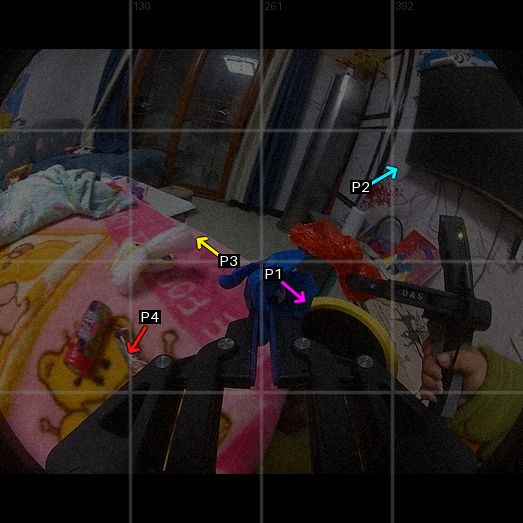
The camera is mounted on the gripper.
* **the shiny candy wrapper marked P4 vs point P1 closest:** point P1
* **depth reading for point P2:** 106 cm
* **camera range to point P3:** 43 cm
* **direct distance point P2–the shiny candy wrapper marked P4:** 156 cm
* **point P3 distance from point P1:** 35 cm
